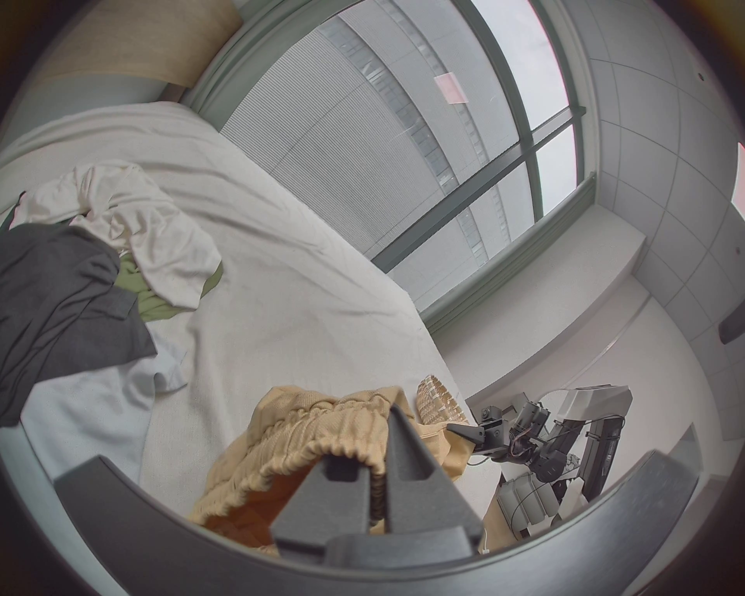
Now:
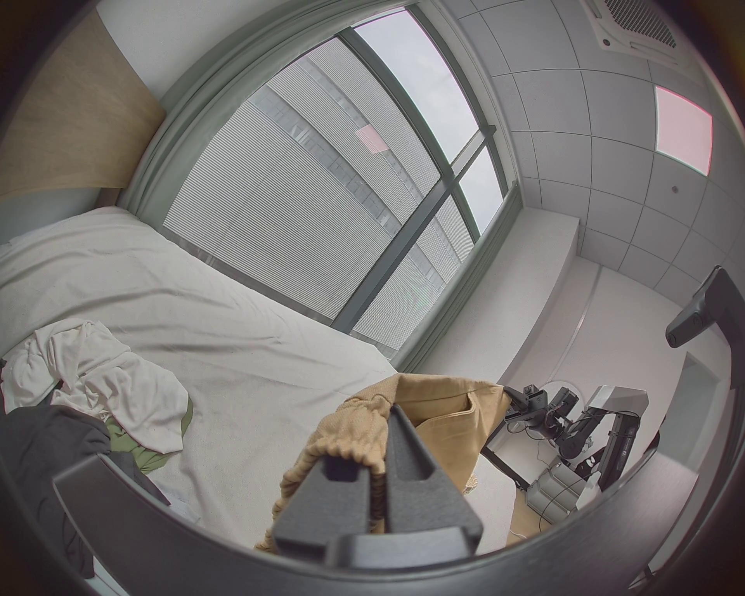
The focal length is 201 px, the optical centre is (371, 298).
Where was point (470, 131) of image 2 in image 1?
[559, 105]
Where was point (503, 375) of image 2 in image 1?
[518, 366]
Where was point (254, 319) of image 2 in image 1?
[300, 226]
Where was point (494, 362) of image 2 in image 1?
[519, 347]
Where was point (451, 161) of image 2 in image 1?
[533, 128]
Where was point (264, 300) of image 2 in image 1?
[313, 215]
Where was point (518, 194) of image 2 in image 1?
[593, 188]
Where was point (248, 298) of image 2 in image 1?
[297, 208]
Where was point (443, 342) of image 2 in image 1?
[474, 312]
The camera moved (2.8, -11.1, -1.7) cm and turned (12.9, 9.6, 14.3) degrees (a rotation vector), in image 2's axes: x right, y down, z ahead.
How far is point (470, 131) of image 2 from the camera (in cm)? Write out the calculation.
Same point in image 1: (559, 105)
Lens distortion: too large to triangulate
Depth by eye: about 153.5 cm
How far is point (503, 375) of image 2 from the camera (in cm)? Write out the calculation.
Same point in image 1: (518, 366)
Lens distortion: too large to triangulate
Depth by eye: about 164.4 cm
